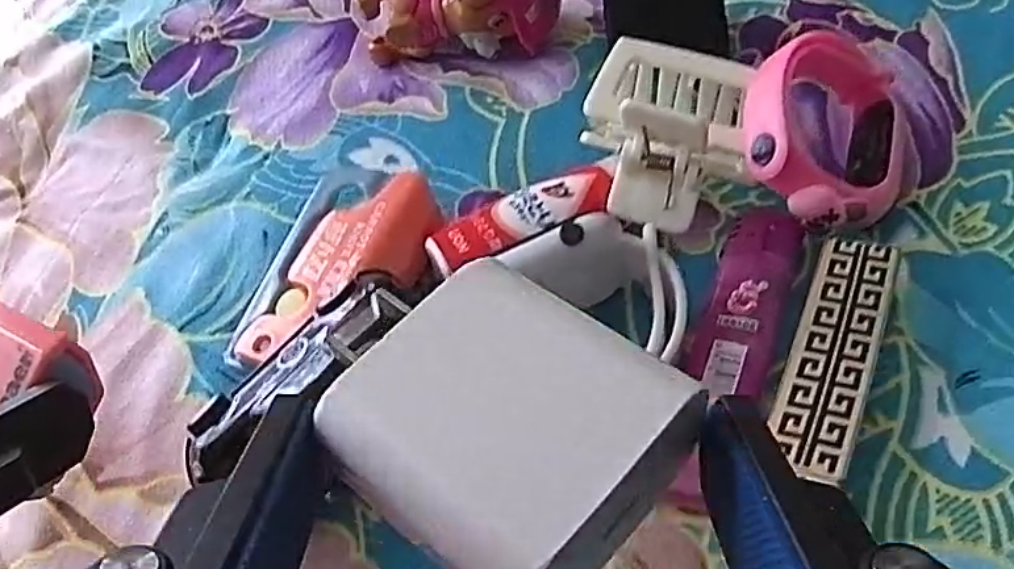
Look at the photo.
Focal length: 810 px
With the photo rotated by two full turns, is the white clip to the right or left of the white charger cube seen at 505,430?
right

If the camera were focused on the white charger cube seen at 505,430, would switching to the white clip mean focusing farther away?
yes

If depth keying removed only the more distant of the white clip and the white charger cube seen at 505,430, would the white charger cube seen at 505,430 stay in the picture?
yes

Is it accurate to tell a viewer of this photo that the white clip sits on the left side of the white charger cube seen at 505,430?
no

